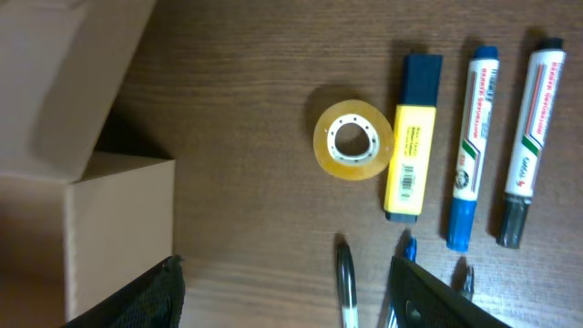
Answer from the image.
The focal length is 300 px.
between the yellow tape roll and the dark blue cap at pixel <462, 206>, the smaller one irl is the dark blue cap.
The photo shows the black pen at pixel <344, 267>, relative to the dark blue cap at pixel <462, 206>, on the left.
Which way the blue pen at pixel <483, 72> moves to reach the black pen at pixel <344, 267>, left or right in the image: left.
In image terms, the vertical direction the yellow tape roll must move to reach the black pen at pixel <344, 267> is down.
